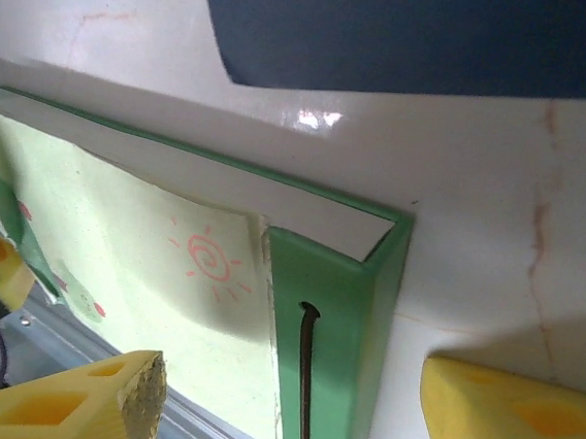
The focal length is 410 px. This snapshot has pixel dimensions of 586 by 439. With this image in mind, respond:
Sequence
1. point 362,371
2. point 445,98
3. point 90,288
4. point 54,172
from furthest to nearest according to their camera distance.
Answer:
point 90,288 > point 54,172 > point 362,371 > point 445,98

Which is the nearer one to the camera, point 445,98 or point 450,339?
point 445,98

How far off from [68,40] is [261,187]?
0.068m

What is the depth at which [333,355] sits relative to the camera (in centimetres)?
7.8

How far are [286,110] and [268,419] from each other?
8.6cm

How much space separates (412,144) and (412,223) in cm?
1.5

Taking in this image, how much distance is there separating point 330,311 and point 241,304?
2.5cm

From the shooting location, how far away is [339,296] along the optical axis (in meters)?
0.068

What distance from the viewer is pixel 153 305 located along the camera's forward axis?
11.6 centimetres

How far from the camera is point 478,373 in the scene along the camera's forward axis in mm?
79

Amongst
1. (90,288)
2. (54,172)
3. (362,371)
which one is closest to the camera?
(362,371)

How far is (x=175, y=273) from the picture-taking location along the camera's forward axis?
9.8 cm

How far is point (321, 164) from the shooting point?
0.077 m

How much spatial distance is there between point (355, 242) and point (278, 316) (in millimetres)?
26

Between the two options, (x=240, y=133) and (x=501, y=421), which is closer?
(x=501, y=421)

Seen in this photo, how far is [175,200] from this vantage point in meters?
0.082

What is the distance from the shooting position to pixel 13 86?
0.132 meters

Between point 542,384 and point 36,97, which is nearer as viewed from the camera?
point 542,384

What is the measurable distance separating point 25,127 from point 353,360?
10.4 centimetres

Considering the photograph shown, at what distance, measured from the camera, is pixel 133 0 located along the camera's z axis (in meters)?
0.083

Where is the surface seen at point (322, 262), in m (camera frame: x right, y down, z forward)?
(0.005, 0.007, 0.067)

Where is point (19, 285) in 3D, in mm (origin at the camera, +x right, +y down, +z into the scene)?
(-112, 27, 163)

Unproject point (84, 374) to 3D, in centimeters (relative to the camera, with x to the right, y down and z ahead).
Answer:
(-4.0, 3.0, 7.6)
